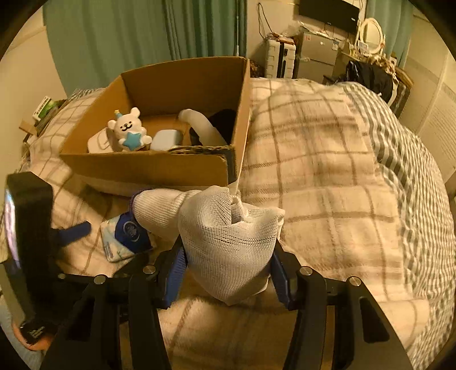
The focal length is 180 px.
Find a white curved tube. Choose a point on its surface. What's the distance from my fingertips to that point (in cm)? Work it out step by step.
Where the fingertips would meet: at (229, 239), depth ≈ 12.9 cm
White curved tube: at (202, 125), depth ≈ 19.5 cm
Forward = object depth - fingertip depth = 19.5 - 12.9 = 6.6 cm
Right of the fingertips ≈ -3.1 cm
Down from the fingertips ≈ -11.4 cm
Total distance = √(forward² + right² + down²) = √(6.6² + (-3.1)² + (-11.4)²) = 13.5 cm
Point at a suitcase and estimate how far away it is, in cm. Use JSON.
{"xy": [278, 61], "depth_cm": 128.7}
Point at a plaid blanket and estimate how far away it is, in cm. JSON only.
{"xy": [327, 159], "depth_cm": 18.3}
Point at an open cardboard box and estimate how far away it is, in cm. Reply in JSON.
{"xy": [160, 168], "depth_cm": 13.5}
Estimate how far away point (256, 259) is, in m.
0.090
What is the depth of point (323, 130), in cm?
20.0
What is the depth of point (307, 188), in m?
0.179
